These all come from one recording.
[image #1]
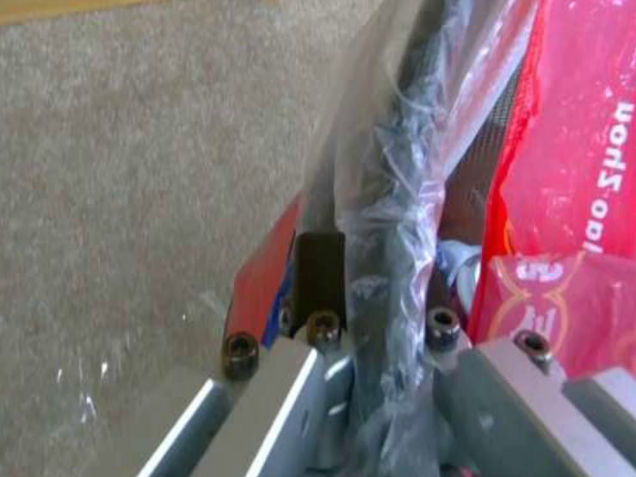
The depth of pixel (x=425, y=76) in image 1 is four inches.
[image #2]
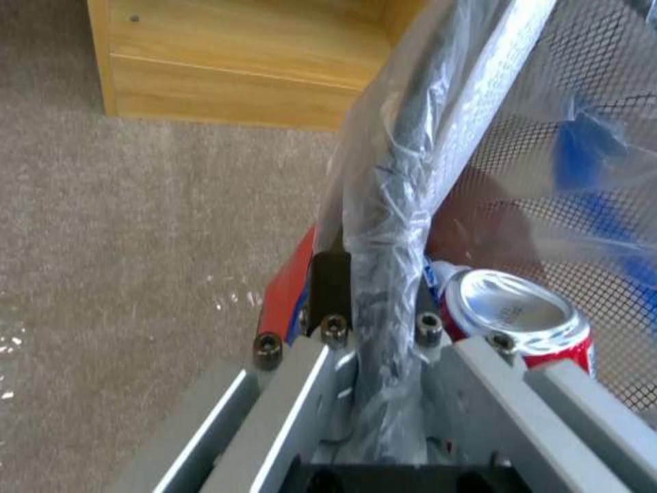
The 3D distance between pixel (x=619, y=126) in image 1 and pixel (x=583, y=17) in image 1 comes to one inch.
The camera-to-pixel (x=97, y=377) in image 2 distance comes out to fifteen inches.
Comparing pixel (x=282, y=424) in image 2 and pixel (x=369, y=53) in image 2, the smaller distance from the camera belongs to pixel (x=282, y=424) in image 2.
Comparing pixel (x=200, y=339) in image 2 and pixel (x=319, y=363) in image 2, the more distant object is pixel (x=200, y=339) in image 2.
